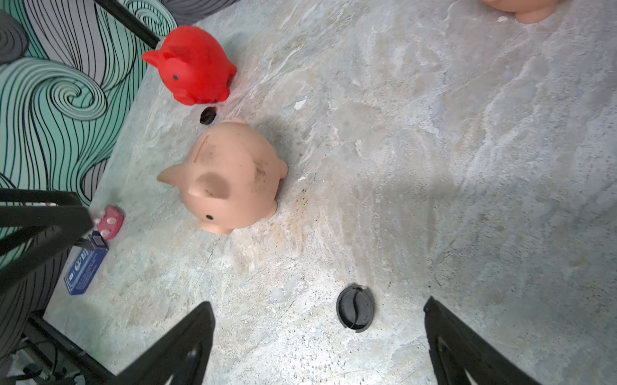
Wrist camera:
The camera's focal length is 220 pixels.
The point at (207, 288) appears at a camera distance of 29 cm.
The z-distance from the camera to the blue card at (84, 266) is 40 cm.
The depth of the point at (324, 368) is 21 cm.
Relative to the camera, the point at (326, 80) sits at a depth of 32 cm.
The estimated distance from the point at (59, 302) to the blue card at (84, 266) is 11 cm.
